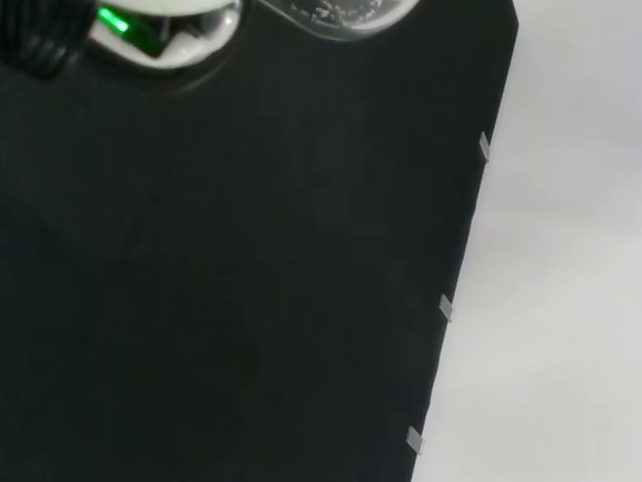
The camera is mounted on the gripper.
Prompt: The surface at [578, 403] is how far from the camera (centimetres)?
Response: About 69.1 centimetres

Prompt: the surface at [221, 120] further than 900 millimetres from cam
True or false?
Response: False

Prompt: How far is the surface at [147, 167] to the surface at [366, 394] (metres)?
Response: About 0.350 metres

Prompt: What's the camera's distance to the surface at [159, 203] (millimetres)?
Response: About 410 millimetres

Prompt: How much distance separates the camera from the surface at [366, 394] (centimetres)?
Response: About 65.5 centimetres

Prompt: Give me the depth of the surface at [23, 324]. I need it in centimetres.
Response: About 33.4 centimetres

